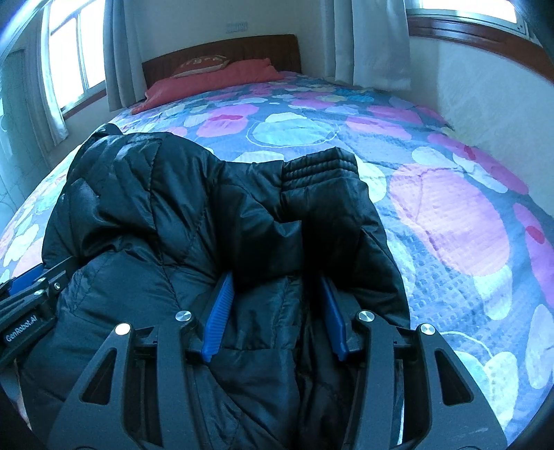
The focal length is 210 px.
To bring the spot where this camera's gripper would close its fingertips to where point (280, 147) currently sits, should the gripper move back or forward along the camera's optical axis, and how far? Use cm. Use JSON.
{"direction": "forward", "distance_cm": 16.8}

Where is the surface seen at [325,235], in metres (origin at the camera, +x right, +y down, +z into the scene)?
(0.025, 0.006, 0.107)

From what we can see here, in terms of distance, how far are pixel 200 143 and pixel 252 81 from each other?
3.247ft

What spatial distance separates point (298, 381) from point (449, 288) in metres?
0.134

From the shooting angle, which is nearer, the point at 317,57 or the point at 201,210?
the point at 201,210

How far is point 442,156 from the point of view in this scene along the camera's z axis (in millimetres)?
263

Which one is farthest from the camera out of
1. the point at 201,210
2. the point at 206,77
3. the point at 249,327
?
the point at 206,77

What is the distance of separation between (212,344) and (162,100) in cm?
142.6

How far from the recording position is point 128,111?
3.620 ft

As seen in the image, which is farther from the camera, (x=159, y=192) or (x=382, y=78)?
(x=382, y=78)

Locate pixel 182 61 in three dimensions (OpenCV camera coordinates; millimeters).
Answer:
(-753, -1291, 1192)

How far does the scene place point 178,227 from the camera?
0.115 m

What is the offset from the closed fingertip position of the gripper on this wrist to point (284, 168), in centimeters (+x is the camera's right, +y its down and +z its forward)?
(0.4, -7.2, 0.2)

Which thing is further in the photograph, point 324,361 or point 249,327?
point 249,327

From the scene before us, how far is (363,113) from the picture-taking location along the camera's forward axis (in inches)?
17.08

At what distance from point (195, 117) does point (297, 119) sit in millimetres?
293

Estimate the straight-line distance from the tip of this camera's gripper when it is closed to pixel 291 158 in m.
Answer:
0.187

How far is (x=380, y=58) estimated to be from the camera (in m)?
0.423

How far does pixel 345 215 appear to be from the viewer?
102 mm

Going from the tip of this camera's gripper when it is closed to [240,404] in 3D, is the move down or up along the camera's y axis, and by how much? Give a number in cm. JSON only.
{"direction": "down", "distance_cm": 4.2}

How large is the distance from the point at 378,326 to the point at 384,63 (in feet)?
2.230

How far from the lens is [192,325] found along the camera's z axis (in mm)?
68

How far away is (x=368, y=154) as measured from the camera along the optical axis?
0.268 m

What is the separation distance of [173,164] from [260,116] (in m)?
0.379

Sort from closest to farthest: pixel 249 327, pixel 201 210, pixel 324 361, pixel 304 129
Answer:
pixel 324 361 → pixel 249 327 → pixel 201 210 → pixel 304 129

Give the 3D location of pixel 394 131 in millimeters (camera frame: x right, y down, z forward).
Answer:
(228, -183, 341)

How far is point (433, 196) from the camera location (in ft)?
0.639
